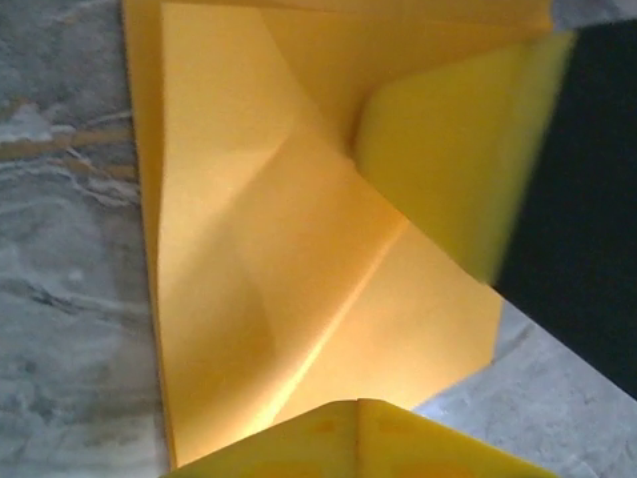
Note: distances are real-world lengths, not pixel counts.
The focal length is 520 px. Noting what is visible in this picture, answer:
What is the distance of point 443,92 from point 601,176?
0.027m

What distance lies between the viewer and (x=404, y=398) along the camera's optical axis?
0.449 ft

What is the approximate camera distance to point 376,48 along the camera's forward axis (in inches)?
3.75

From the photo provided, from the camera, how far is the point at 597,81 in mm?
64

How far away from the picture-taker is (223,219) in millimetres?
88

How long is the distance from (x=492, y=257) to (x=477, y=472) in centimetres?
2.8

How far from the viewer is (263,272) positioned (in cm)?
9.6

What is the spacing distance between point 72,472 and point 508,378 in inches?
5.19

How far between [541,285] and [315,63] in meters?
0.052

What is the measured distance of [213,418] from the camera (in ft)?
0.328

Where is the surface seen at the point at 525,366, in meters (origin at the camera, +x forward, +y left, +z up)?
(0.175, -0.071, -0.044)

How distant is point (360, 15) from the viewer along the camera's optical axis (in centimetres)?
9.1

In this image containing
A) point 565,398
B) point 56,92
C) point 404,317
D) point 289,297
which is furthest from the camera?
point 565,398

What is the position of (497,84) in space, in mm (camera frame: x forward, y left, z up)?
(70, -25, 21)

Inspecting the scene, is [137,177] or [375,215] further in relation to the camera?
[375,215]

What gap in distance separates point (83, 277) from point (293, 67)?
4.6 centimetres

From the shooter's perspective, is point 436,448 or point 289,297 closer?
point 436,448

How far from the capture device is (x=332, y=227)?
103mm

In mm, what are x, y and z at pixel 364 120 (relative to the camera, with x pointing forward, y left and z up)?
(96, -9, 22)

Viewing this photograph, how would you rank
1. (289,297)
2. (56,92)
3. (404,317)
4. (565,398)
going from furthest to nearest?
1. (565,398)
2. (404,317)
3. (289,297)
4. (56,92)

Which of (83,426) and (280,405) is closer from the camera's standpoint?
(83,426)

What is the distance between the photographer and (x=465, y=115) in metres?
0.075
